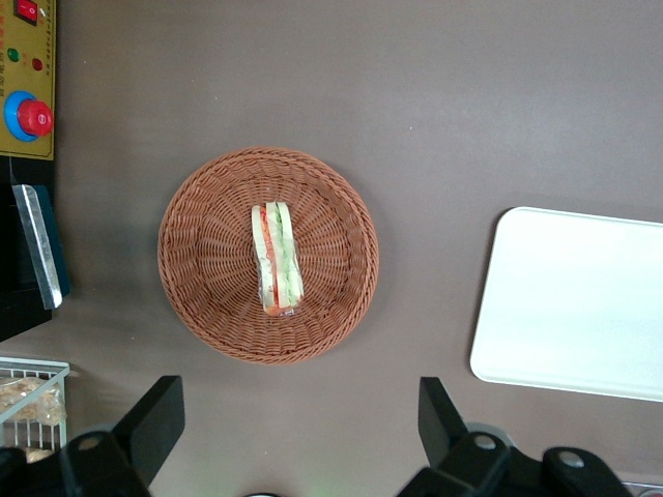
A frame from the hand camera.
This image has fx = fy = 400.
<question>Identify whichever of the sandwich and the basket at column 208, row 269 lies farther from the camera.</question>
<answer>basket</answer>
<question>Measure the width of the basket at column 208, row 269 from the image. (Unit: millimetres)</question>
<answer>290</answer>
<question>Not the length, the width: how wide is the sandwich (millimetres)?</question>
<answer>47</answer>
